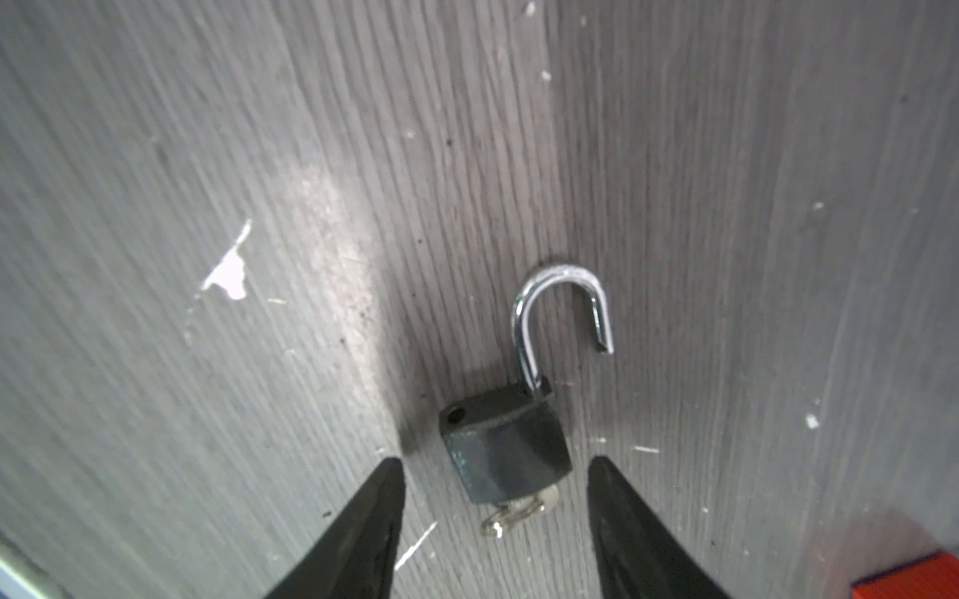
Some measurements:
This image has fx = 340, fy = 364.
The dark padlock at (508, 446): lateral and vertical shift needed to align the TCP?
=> right by 0.005m and up by 0.012m
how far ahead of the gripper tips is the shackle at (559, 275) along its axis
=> 0.015m
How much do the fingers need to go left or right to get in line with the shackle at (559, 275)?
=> right by 0.018m
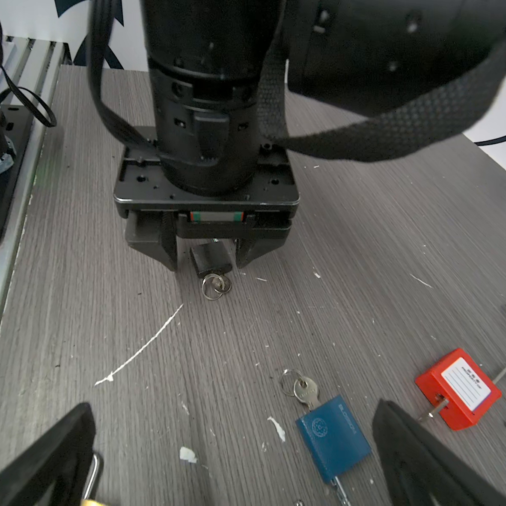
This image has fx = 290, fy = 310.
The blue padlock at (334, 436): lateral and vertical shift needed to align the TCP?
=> right by 0.064m and down by 0.096m
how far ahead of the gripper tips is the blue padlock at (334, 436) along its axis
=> 0.053m
